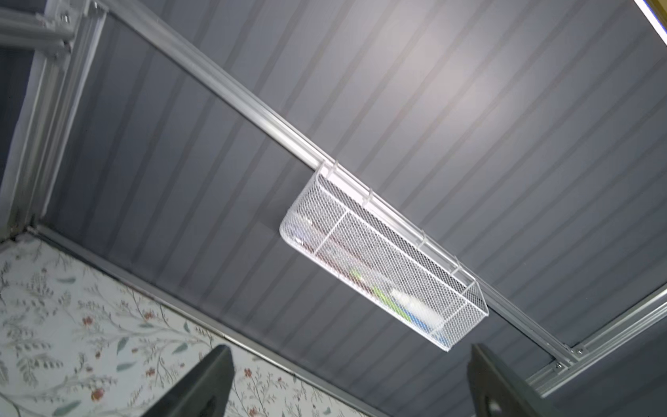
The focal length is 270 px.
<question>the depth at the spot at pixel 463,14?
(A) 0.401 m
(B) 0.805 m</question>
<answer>(A) 0.401 m</answer>
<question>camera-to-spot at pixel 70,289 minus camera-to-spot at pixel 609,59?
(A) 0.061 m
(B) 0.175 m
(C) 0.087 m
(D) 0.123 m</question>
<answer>(D) 0.123 m</answer>
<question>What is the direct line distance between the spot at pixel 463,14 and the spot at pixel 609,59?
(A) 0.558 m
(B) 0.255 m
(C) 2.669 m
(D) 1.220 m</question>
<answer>(B) 0.255 m</answer>
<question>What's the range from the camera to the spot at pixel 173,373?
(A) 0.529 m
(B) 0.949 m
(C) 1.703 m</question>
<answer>(A) 0.529 m</answer>
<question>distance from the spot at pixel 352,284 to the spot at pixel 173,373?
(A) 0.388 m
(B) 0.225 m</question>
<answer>(A) 0.388 m</answer>
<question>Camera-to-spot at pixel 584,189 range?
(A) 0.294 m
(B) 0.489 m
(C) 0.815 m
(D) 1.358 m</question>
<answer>(B) 0.489 m</answer>
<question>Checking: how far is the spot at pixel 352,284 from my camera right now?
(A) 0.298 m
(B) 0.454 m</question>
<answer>(B) 0.454 m</answer>
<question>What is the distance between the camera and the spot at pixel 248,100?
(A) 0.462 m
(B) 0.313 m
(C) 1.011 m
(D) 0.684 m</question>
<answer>(A) 0.462 m</answer>
